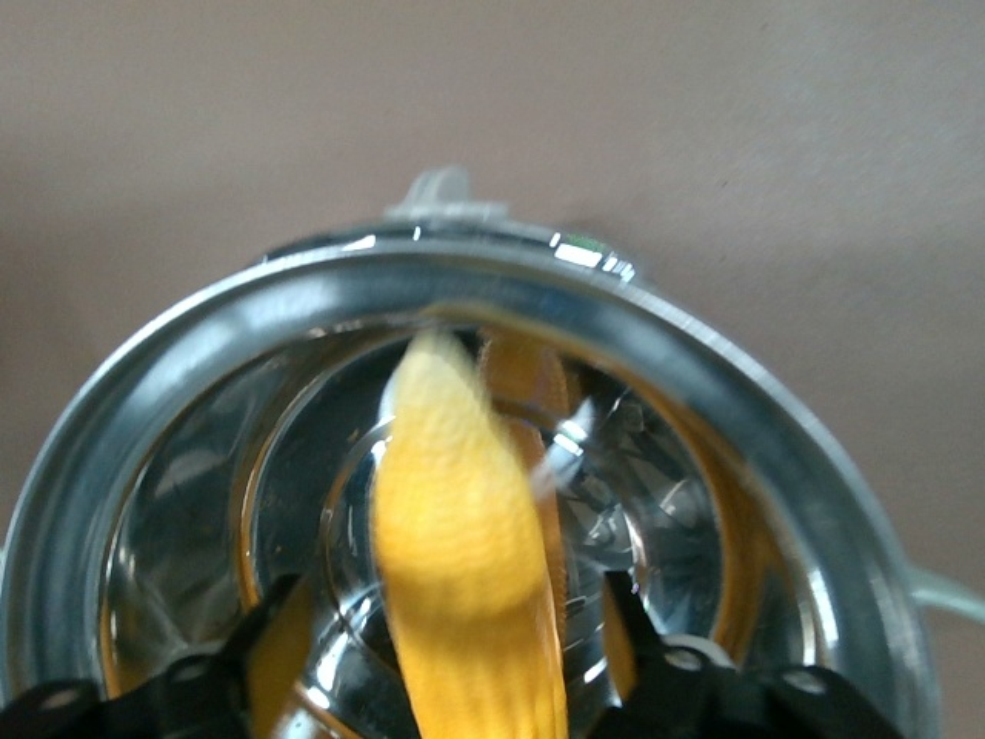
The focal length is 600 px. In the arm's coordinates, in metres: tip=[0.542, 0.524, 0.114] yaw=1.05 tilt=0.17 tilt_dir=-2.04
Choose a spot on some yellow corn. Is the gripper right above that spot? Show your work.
Yellow corn: pixel (462, 539)
Where the gripper would land: (462, 577)
Gap right in the image ≈ 0.000 m
Gap up in the image ≈ 0.010 m
Image right, in the arm's axes = (cos(yaw), sin(yaw)) = (cos(1.05), sin(1.05)) = (0.498, 0.867)
Image up, in the arm's axes = (-sin(yaw), cos(yaw)) = (-0.867, 0.498)
Move = gap right * image right + gap up * image up = 0.000 * (0.498, 0.867) + 0.010 * (-0.867, 0.498) = (-0.009, 0.005) m
Goal = tip + move = (0.542, 0.524) + (-0.009, 0.005) = (0.533, 0.529) m
Distance to move = sqrt((-0.009)^2 + 0.005^2) = 0.010 m
Lined up (within 0.02 m)? 0.010 < 0.02, so yes
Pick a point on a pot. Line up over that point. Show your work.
Pot: pixel (200, 331)
Where the gripper would land: (462, 577)
Gap right in the image ≈ -0.060 m
Gap up in the image ≈ 0.072 m
Image right, in the arm's axes = (cos(yaw), sin(yaw)) = (cos(1.05), sin(1.05)) = (0.498, 0.867)
Image up, in the arm's axes = (-sin(yaw), cos(yaw)) = (-0.867, 0.498)
Move = gap right * image right + gap up * image up = -0.060 * (0.498, 0.867) + 0.072 * (-0.867, 0.498) = (-0.092, -0.016) m
Goal = tip + move = (0.542, 0.524) + (-0.092, -0.016) = (0.450, 0.508) m
Distance to move = sqrt((-0.092)^2 + (-0.016)^2) = 0.093 m
Lined up before moving (within 0.02 m)? 0.093 >= 0.02, so no
